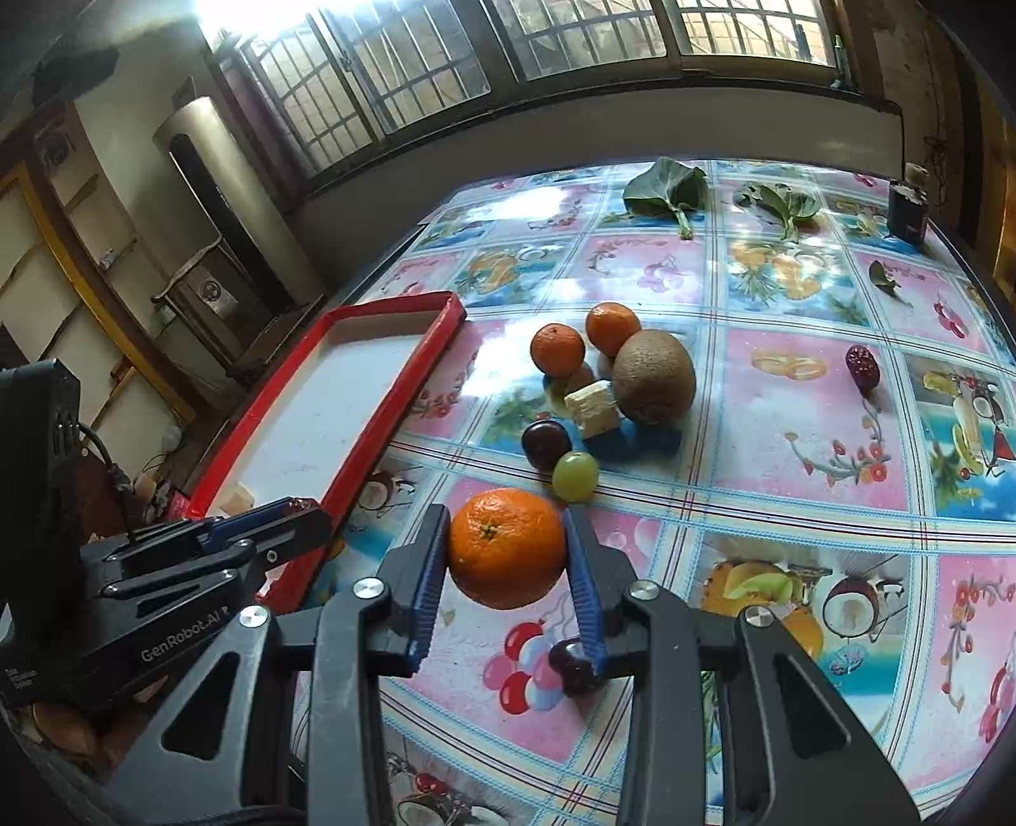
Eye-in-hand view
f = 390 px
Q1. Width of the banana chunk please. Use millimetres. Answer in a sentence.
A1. The span of the banana chunk from edge to edge is 25 millimeters.

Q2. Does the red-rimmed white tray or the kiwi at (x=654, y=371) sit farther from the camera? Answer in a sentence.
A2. Between the kiwi at (x=654, y=371) and the red-rimmed white tray, the one that lies farther from the camera is the red-rimmed white tray.

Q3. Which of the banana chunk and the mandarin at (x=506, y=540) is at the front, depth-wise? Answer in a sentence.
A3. Comparing the banana chunk and the mandarin at (x=506, y=540), the smaller distance from the camera belongs to the mandarin.

